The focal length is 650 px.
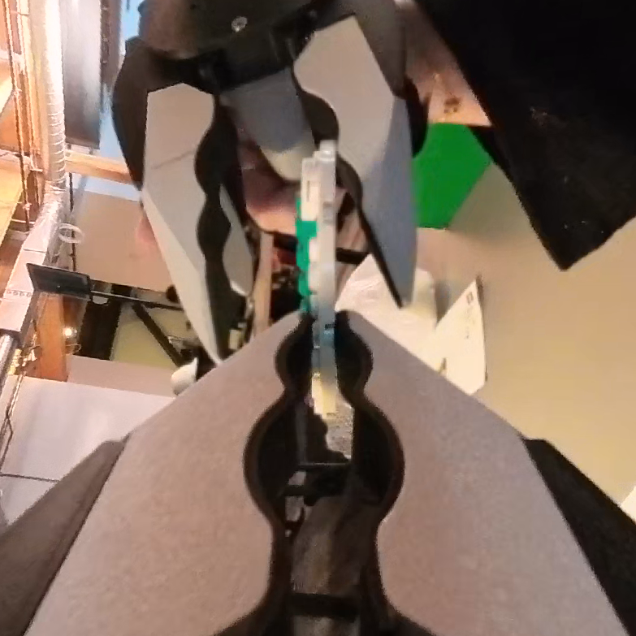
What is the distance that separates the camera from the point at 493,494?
0.08 m

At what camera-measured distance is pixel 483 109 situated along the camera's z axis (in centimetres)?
29.6

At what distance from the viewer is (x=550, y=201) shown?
0.31 m

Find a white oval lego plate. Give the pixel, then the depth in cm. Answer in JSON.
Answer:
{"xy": [320, 229], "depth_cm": 12.8}

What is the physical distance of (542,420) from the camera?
556mm

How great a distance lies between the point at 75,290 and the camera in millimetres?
3650

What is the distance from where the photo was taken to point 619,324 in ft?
1.59

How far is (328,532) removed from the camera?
394.3cm
